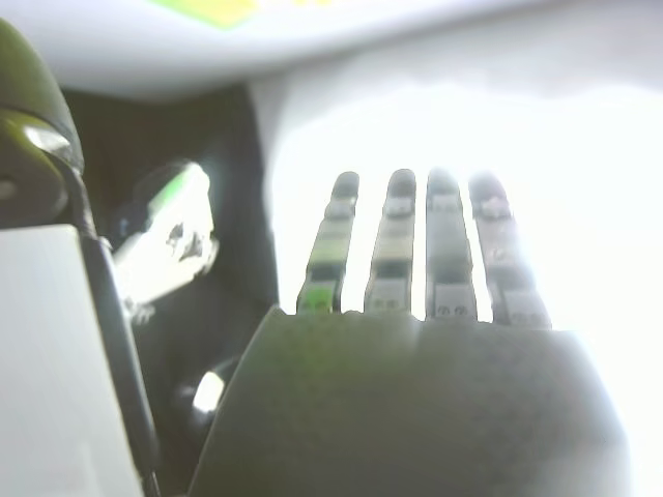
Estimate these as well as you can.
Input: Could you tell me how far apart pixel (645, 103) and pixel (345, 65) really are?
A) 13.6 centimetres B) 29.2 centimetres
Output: B) 29.2 centimetres
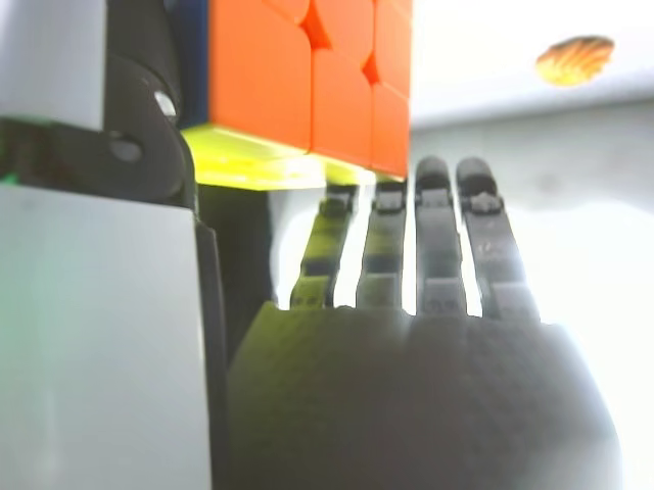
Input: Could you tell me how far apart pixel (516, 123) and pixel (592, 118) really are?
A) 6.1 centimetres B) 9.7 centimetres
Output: A) 6.1 centimetres
